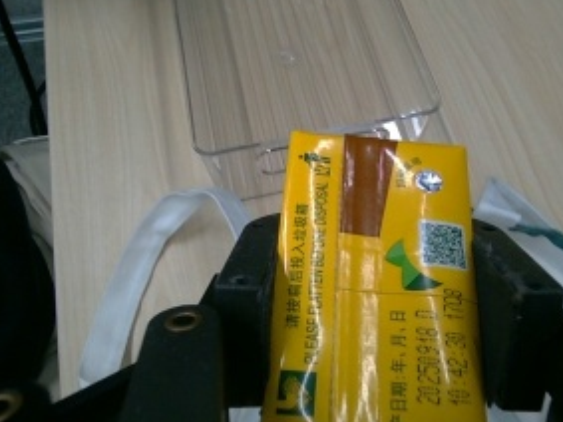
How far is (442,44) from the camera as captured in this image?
0.379 m

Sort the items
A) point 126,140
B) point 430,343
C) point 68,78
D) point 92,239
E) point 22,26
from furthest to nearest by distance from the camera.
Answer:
point 22,26 > point 68,78 > point 126,140 > point 92,239 > point 430,343

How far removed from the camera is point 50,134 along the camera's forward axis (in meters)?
0.363

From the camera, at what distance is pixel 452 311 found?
6.7cm

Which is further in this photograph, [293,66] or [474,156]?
[293,66]

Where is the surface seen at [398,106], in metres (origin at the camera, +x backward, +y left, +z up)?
(-0.356, -0.099, 0.088)

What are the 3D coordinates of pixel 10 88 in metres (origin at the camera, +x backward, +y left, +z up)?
(-1.187, 0.691, 0.315)

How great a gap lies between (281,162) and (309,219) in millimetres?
268

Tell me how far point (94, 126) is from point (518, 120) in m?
0.348

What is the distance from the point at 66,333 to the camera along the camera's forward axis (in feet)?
0.993

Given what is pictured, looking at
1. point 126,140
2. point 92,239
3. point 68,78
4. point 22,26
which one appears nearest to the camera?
point 92,239

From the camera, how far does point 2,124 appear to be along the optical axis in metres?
1.146

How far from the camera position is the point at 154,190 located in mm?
338

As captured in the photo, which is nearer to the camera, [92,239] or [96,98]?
[92,239]

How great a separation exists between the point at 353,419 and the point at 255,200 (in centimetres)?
27.0

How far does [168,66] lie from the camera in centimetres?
38.3

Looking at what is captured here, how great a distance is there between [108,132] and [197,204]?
0.378 feet

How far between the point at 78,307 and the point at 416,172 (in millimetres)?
292

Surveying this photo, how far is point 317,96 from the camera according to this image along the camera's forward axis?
364 mm

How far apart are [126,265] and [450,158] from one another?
0.269 metres

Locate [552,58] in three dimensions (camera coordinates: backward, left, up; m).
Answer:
(-0.368, -0.245, 0.139)

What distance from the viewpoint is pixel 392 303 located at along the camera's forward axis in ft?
0.223

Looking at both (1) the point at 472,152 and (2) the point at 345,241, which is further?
(1) the point at 472,152
